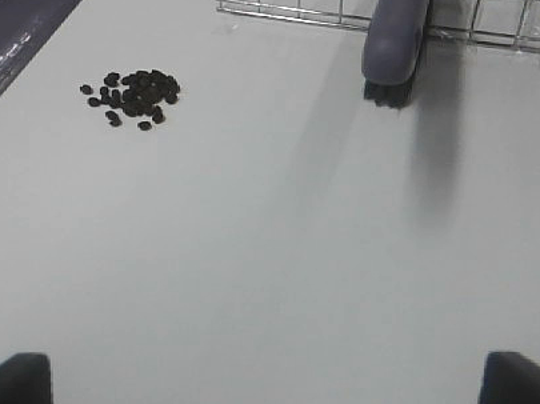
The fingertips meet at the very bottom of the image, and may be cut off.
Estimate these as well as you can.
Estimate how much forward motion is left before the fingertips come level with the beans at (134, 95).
43.0 centimetres
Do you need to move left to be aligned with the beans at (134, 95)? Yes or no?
Yes
